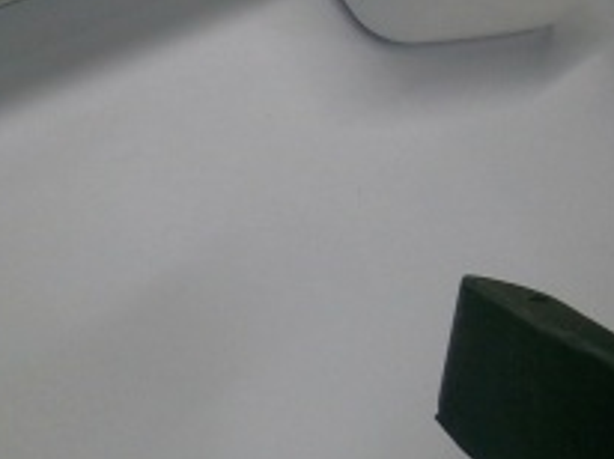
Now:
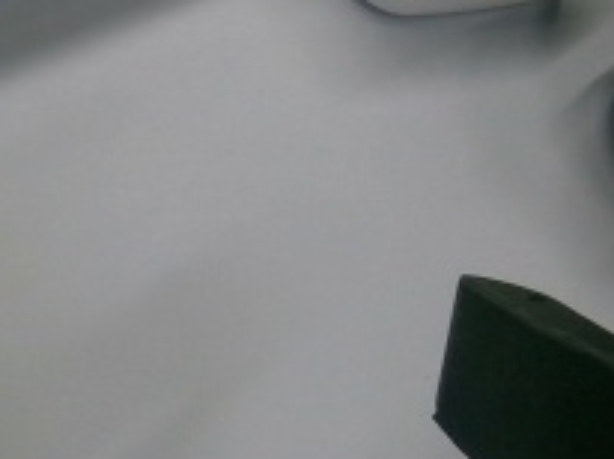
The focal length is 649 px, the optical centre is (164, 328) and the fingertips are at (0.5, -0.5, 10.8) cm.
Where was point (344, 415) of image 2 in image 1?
[349, 416]
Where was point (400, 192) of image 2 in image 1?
[406, 207]
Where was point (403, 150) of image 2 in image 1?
[409, 169]
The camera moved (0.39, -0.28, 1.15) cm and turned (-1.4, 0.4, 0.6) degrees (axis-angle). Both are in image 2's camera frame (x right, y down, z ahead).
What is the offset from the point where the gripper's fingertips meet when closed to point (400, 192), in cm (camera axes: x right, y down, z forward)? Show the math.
Match in image 1: (406, 207)
Lens distortion: small
Without the rotation = (406, 207) rotated by (1.4, -0.4, -0.6) degrees = (401, 188)
Disparity in y = 188 - 192 = -4 px, too small to triangulate
Depth by eye ≈ 23.6 cm
Right of the camera = (x - centre x) × depth / focal length = (400 - 164) × 23.6 / 649 = 8.6 cm
Down from the camera = (y - centre y) × depth / focal length = (192 - 328) × 23.6 / 649 = -4.9 cm
Offset = (right, down, depth) - fingertips = (8.6, -4.9, 23.6) - (0.5, -0.5, 10.8) = (8.1, -4.4, 12.8) cm
Between the fingers? no
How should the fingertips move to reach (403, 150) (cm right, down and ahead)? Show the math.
Match in image 1: (409, 169)
Lens distortion: small
Without the rotation = (409, 169) rotated by (1.4, -0.4, -0.6) degrees = (404, 150)
Disparity in x = 404 - 403 = 1 px, too small to triangulate
Depth by eye ≈ 24.4 cm
Right of the camera = (x - centre x) × depth / focal length = (403 - 164) × 24.4 / 649 = 9.0 cm
Down from the camera = (y - centre y) × depth / focal length = (150 - 328) × 24.4 / 649 = -6.7 cm
Offset = (right, down, depth) - fingertips = (9.0, -6.7, 24.4) - (0.5, -0.5, 10.8) = (8.5, -6.2, 13.6) cm
Between the fingers? no
